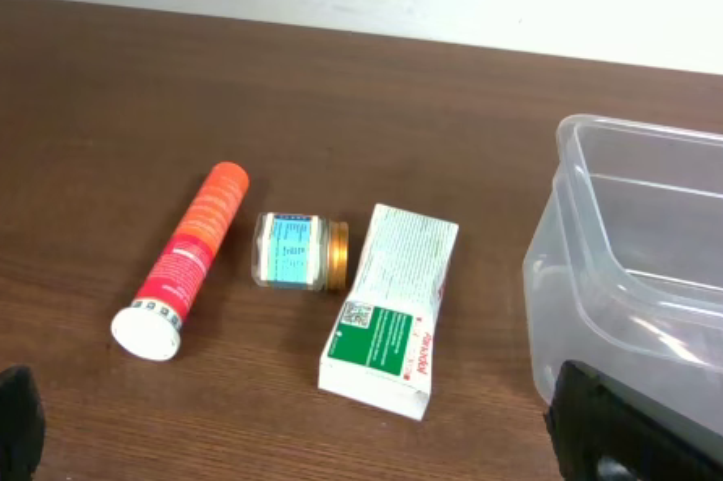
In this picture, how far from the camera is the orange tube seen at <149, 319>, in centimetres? 25.3 centimetres.
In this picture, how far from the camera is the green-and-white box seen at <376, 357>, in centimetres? 24.2 centimetres.
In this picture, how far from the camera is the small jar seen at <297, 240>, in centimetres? 28.4 centimetres.
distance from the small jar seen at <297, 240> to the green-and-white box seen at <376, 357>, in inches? 3.0 inches.
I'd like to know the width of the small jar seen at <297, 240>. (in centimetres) 5.1 centimetres.
